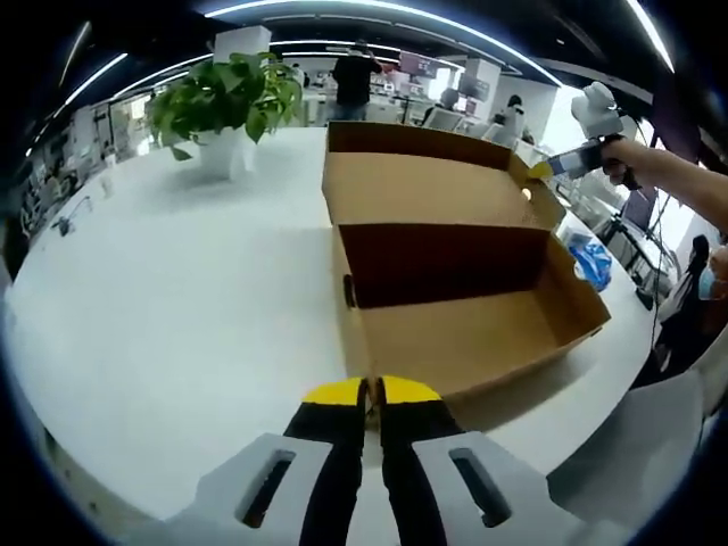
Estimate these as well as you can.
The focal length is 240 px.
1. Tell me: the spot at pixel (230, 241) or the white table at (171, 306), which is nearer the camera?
The white table at (171, 306).
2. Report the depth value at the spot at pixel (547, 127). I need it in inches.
136.0 in.
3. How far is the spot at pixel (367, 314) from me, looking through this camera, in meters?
0.234 m.
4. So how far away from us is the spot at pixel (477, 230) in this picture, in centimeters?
22.9 cm.
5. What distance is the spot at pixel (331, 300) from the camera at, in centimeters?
25.8 cm.
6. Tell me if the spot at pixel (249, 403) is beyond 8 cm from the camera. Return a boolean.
True
